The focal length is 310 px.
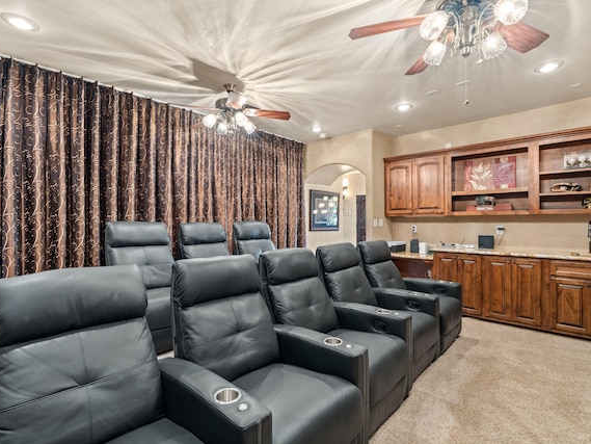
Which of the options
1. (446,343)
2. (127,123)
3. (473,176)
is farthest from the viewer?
(473,176)

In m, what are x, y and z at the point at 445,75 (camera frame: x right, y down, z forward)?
(1.53, -1.49, 3.16)

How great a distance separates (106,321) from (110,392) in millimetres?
289

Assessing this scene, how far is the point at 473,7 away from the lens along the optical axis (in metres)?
1.86

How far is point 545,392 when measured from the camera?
2.36 m

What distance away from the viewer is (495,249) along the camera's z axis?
440cm

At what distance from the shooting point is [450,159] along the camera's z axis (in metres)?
4.63

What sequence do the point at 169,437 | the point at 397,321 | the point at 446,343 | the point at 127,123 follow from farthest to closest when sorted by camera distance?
the point at 127,123 > the point at 446,343 > the point at 397,321 > the point at 169,437

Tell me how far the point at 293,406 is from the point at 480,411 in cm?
157

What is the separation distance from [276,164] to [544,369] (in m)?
4.44

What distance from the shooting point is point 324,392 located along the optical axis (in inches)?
57.7

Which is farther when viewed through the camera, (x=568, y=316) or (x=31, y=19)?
(x=568, y=316)

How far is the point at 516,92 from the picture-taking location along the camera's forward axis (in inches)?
141

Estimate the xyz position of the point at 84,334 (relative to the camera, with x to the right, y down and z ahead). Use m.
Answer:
(-0.88, 0.47, 1.27)

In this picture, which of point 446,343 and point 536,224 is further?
point 536,224

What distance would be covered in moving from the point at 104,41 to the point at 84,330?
2439 mm

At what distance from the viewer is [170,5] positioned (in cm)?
214

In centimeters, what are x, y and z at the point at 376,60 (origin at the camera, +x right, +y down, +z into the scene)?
(75, -149, 286)

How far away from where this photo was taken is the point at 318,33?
246 centimetres

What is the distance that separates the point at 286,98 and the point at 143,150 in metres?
1.88

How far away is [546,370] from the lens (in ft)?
8.89

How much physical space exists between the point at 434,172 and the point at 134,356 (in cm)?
469

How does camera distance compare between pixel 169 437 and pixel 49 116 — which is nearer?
pixel 169 437
